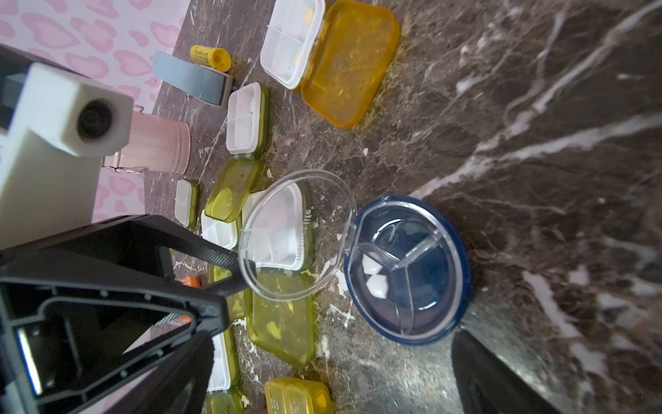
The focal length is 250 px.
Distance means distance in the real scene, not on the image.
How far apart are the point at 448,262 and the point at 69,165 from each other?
191 millimetres

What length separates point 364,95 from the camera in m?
0.157

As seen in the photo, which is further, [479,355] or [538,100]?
[538,100]

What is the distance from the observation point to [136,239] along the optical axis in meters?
0.151

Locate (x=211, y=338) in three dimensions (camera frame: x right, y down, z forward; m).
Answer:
(-0.046, 0.047, 0.095)

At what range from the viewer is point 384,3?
16.1 centimetres

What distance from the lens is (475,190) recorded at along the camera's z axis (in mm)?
124

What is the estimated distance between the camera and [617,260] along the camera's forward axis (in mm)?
92

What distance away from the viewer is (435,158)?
138 mm

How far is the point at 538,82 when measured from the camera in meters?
0.108

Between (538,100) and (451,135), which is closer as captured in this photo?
(538,100)

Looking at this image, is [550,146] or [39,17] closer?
[550,146]

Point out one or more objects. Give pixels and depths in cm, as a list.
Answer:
- amber-lidded box (346, 63): 18.2 cm
- round pillbox (407, 271): 14.0 cm
- marble table (552, 96): 10.5 cm

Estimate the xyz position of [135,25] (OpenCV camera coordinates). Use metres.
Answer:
(-0.407, -0.352, 0.505)

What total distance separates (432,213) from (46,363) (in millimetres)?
178

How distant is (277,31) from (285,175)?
11.7 centimetres

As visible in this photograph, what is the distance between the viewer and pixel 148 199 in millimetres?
680

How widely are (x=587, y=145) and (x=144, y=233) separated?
0.739 ft
